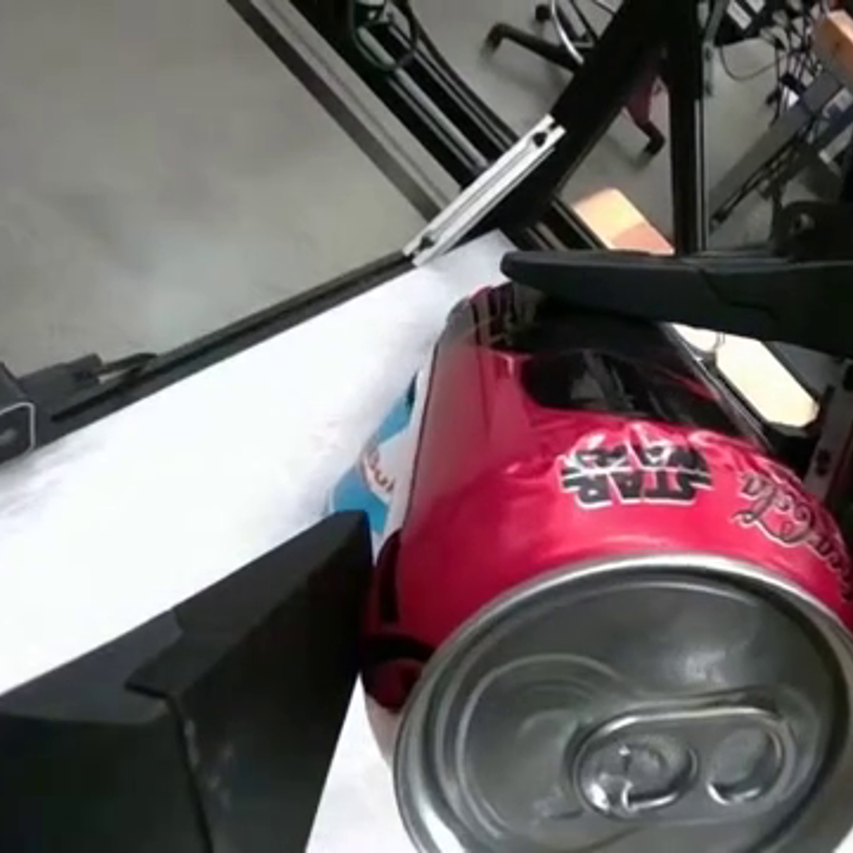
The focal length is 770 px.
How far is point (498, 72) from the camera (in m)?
2.109
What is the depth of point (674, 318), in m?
0.148
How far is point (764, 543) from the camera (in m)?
0.082
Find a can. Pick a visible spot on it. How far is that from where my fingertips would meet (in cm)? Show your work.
Where the fingertips would meet: pixel (605, 559), depth: about 10.9 cm
Can: pixel (617, 671), depth: about 8.1 cm
Ahead = object depth - fingertip depth = 8.1 - 10.9 = -2.8 cm
Right of the fingertips: about -0.1 cm
Down from the fingertips: about 0.7 cm
Distance = sqrt(ahead^2 + right^2 + down^2) = sqrt((-2.8)^2 + (-0.1)^2 + 0.7^2) = 2.9 cm
